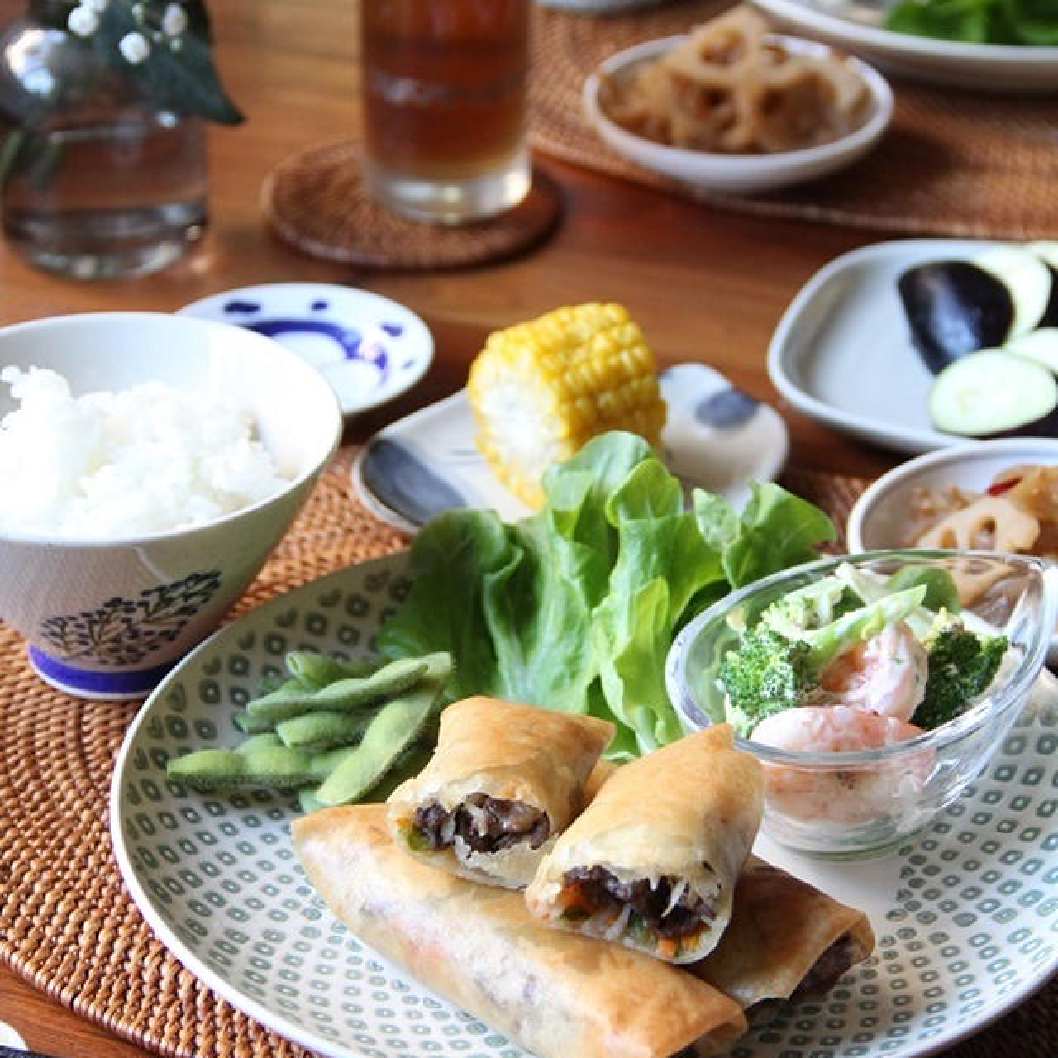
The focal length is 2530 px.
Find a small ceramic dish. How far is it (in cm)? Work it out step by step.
Pixel: (739, 162)
Edges: (590, 119), (878, 139)
Span in the image = sqrt((878 - 590)^2 + (139 - 119)^2) = 289 px
True span ≈ 11.9 cm
Depth = focal length * true span / span in the image = 2530 * 11.9 / 289 = 104.2 cm
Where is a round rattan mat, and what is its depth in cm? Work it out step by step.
Pixel: (381, 235)
Edges: (262, 199), (546, 235)
Span in the image = sqrt((546 - 262)^2 + (235 - 199)^2) = 286 px
True span ≈ 11.8 cm
Depth = focal length * true span / span in the image = 2530 * 11.8 / 286 = 104.4 cm
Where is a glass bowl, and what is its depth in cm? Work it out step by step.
Pixel: (900, 767)
Edges: (761, 761), (1052, 625)
Span in the image = sqrt((1052 - 761)^2 + (761 - 625)^2) = 321 px
True span ≈ 8.7 cm
Depth = focal length * true span / span in the image = 2530 * 8.7 / 321 = 68.6 cm
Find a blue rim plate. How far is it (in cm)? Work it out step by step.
Pixel: (333, 336)
Edges: (190, 303), (428, 366)
Span in the image = sqrt((428 - 190)^2 + (366 - 303)^2) = 246 px
True span ≈ 9.1 cm
Depth = focal length * true span / span in the image = 2530 * 9.1 / 246 = 93.6 cm
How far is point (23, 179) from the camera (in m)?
0.978
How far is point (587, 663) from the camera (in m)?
0.747
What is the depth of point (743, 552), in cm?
74.7
